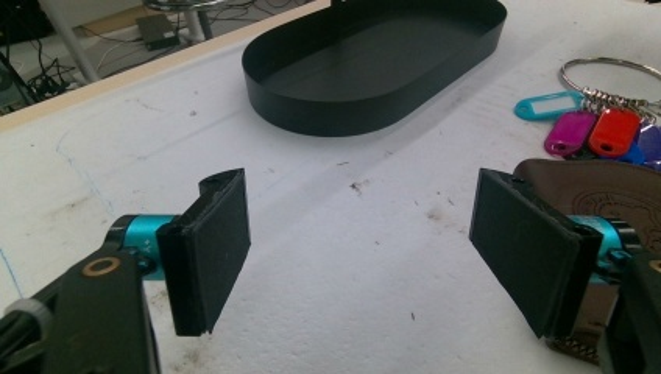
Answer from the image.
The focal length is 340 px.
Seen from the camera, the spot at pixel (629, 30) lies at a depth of 36.8 cm.
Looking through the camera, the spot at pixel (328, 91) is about 29.4 cm away.
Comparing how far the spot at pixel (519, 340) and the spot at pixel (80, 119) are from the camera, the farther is the spot at pixel (80, 119).
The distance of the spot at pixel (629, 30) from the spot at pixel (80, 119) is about 55.4 cm.
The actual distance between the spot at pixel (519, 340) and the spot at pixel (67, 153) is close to 31.0 cm.
